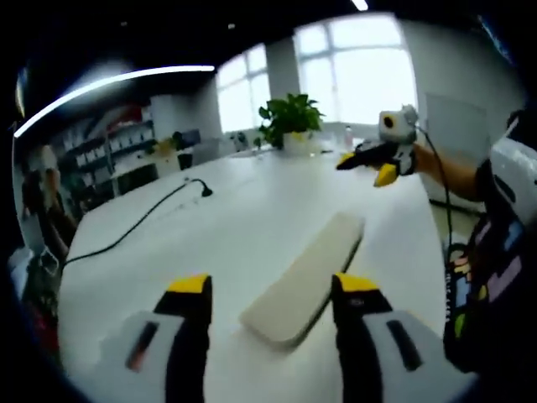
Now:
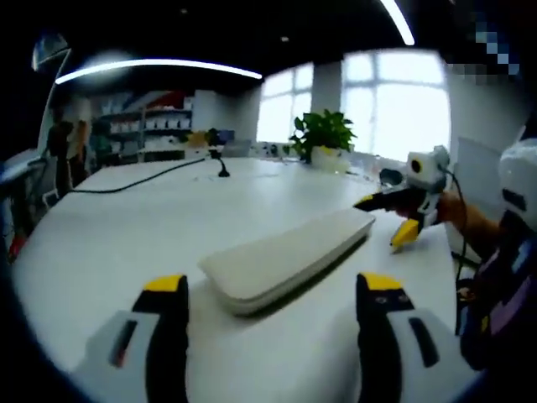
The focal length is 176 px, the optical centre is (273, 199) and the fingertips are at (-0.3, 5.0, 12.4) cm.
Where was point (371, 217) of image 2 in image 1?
[362, 219]
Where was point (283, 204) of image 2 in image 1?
[275, 211]
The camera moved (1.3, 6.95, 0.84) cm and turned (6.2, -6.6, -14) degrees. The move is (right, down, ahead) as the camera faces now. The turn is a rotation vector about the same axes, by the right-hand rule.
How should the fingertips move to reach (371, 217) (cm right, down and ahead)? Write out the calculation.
Match in image 1: (362, 219)
Lens distortion: noticeable, but triangulation still works here
Corrected for the turn = (362, 219) rotated by (-6.2, 6.6, 14) degrees = (381, 266)
Disparity in y = 266 - 217 = 49 px
Pixels from centre = 266 - 199 = 67 px
Depth = (focal length * move down - pixels from centre * move ahead) / disparity = (176 * 6.95 - 67 * 0.84) / 49 = (1223.2 - 56.28) / 49 = 1166.92 / 49 = 23.8 cm
Right of the camera ~ 15.0 cm
Down from the camera ~ 2.6 cm
Offset = (right, down, depth) - fingertips = (15.0, 2.6, 23.8) - (-0.3, 5.0, 12.4) = (15.3, -2.4, 11.4) cm
Would closing now pinch that exact spot? no
